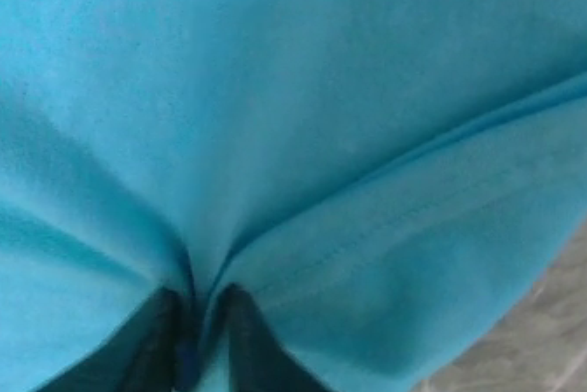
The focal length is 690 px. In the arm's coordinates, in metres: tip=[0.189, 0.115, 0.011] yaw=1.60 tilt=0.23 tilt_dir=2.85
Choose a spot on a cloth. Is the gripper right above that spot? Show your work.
Cloth: pixel (7, 69)
Going straight down, the gripper lands at: (200, 301)
Error right in the picture ~ -0.030 m
Error up in the picture ~ 0.057 m
Picture right, in the arm's axes = (cos(yaw), sin(yaw)) = (cos(1.60), sin(1.60)) = (-0.029, 1.000)
Picture up, in the arm's axes = (-sin(yaw), cos(yaw)) = (-1.000, -0.029)
Move = error right * picture right + error up * picture up = -0.030 * (-0.029, 1.000) + 0.057 * (-1.000, -0.029) = (-0.056, -0.032) m
Goal = tip + move = (0.189, 0.115) + (-0.056, -0.032) = (0.133, 0.083) m
Distance to move = sqrt((-0.056)**2 + (-0.032)**2) = 0.064 m
Lined up (within 0.02 m)? 0.064 >= 0.02, so no
